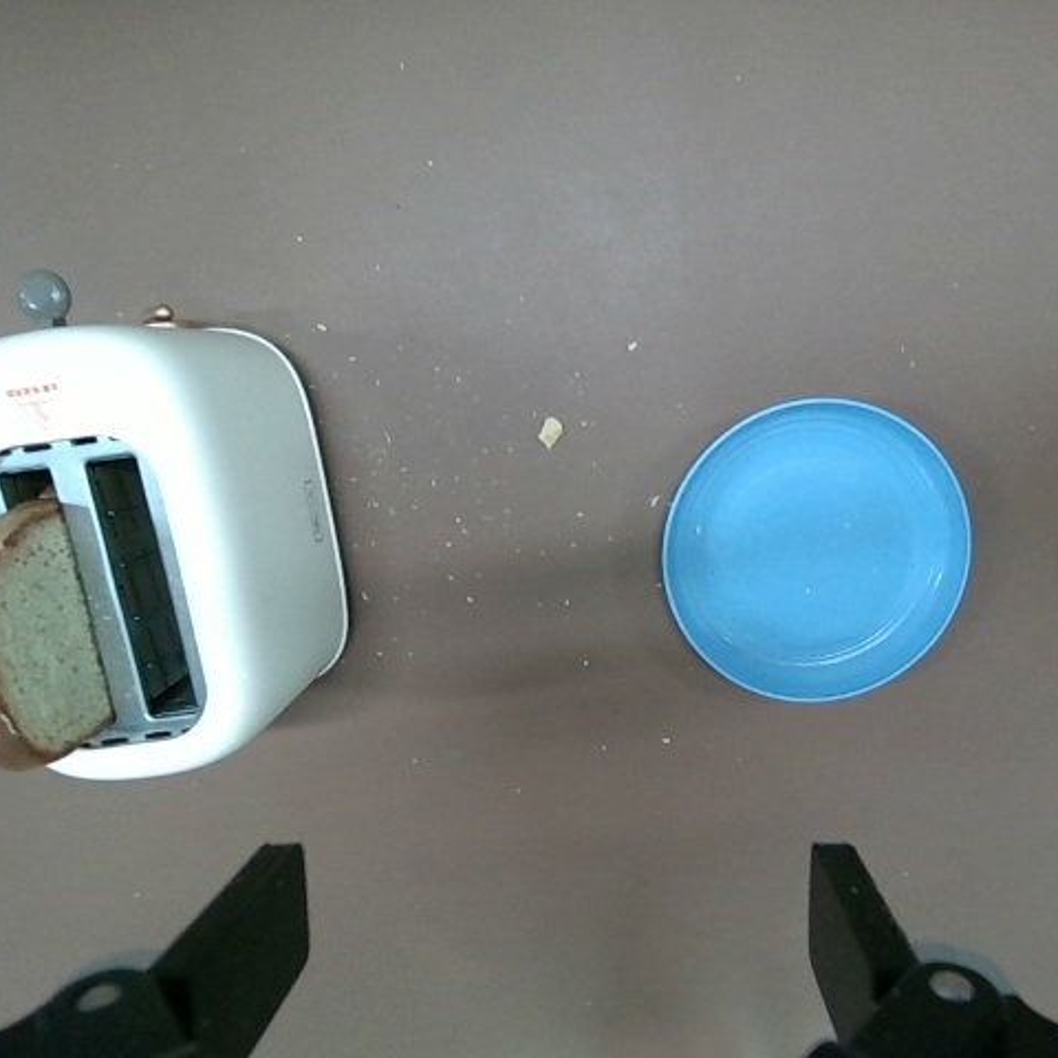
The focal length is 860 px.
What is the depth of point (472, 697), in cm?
58.6
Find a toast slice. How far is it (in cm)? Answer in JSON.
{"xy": [7, 629], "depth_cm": 35.3}
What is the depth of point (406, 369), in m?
0.543
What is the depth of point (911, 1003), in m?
0.101
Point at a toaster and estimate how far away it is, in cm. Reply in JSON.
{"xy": [170, 435], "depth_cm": 39.3}
